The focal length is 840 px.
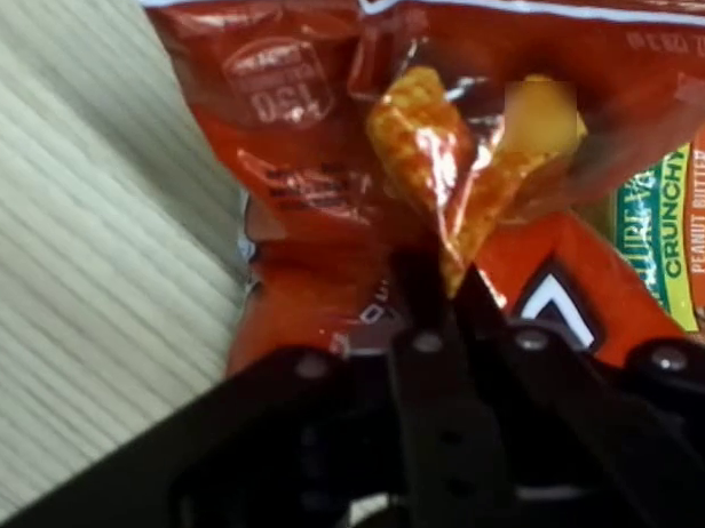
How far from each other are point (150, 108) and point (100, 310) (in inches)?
2.17

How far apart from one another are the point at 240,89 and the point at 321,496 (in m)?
0.069

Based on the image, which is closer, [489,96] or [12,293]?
[489,96]

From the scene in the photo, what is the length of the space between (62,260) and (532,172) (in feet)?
0.408

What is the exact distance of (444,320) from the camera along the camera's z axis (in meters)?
0.133

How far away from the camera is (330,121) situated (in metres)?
0.149

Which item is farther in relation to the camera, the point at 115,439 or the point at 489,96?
the point at 115,439

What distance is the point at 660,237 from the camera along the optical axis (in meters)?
0.238

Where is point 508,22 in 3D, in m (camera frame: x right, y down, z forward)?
(0.025, -0.040, 0.137)

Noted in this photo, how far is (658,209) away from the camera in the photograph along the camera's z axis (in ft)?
0.779

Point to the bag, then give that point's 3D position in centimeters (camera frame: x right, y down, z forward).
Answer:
(286, 169), at (-1.2, -1.8, 15.4)

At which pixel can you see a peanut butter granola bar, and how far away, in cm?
[687,238], 24.1 cm

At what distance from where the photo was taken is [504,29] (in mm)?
138

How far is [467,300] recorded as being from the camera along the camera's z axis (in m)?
0.144

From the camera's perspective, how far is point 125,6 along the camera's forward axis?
214 millimetres

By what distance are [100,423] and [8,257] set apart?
0.161 ft

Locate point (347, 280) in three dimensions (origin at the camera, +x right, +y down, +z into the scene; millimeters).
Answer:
(-1, 3, 170)

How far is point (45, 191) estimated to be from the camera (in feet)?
0.686

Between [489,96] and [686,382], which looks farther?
[489,96]
